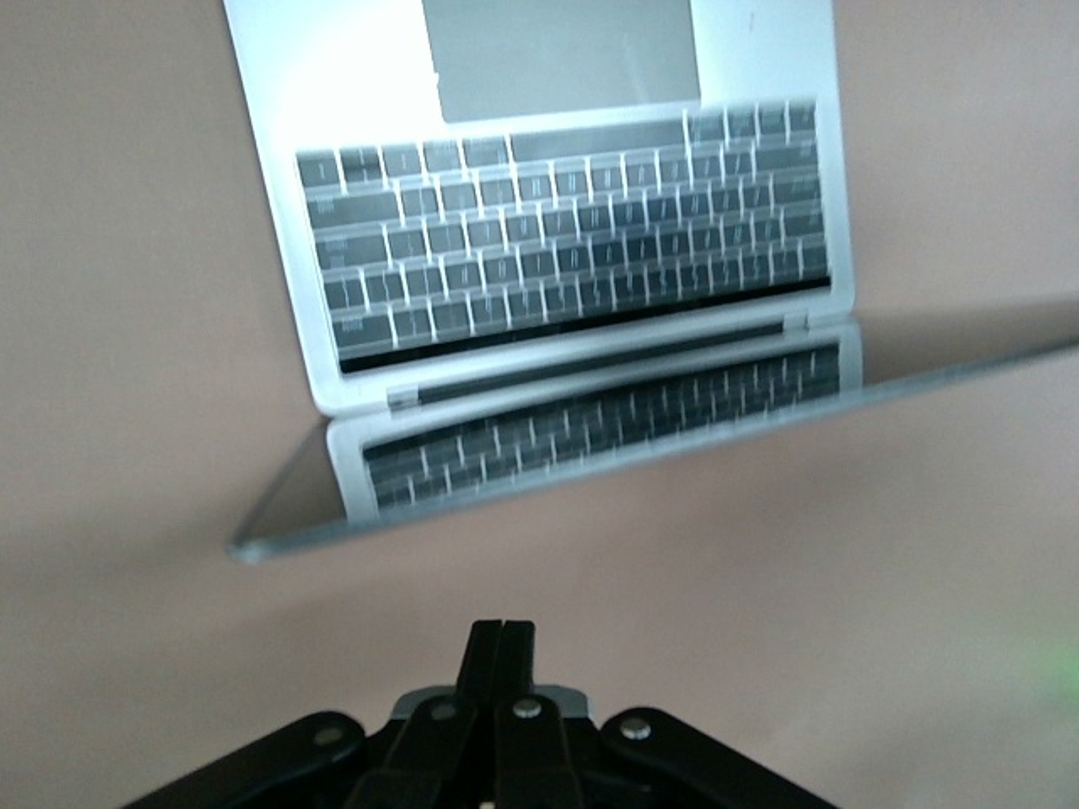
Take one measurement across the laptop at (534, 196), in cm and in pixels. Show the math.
Real size ≈ 30.2 cm
Edge pixels: (273, 217), (843, 173)
Size in the image = √((843 − 273)² + (217 − 173)²) = 572 px
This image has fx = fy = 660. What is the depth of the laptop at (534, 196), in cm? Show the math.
Depth = focal length × real size ÷ size in the image = 660 × 30.2 ÷ 572 = 34.8 cm
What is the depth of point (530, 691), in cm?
12.7
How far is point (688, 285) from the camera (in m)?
0.350
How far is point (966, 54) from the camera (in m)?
0.379
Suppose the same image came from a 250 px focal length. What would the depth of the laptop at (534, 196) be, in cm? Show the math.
Depth = focal length × real size ÷ size in the image = 250 × 30.2 ÷ 572 = 13.2 cm
